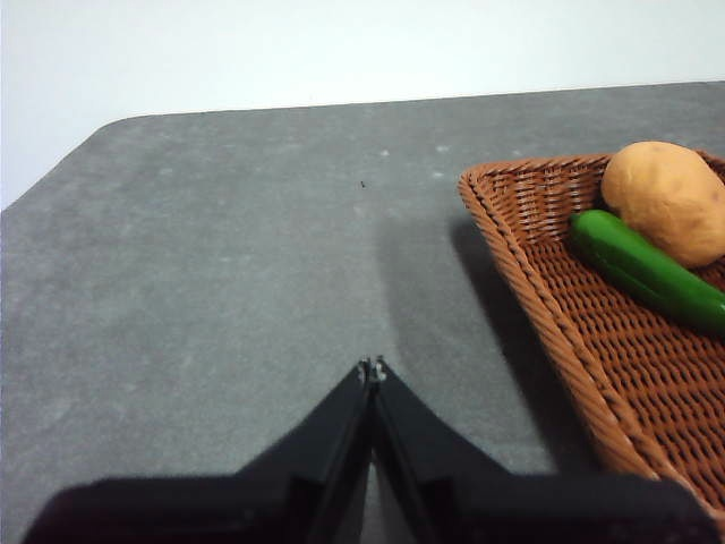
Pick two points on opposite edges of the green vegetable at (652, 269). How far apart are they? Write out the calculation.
Actual size ~ 3.1 cm
Opposite edges: (633, 297), (664, 253)
Apparent size = sqrt((664 - 633)**2 + (297 - 253)**2) = 54 px
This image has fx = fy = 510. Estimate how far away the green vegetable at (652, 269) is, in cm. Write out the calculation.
Depth = focal length * actual size / apparent size = 510 * 3.1 / 54 = 29.3 cm
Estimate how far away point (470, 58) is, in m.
0.728
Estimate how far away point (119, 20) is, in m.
0.664
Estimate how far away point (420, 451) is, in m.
0.085
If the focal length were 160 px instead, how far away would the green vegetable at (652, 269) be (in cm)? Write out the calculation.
Depth = focal length * actual size / apparent size = 160 * 3.1 / 54 = 9.2 cm
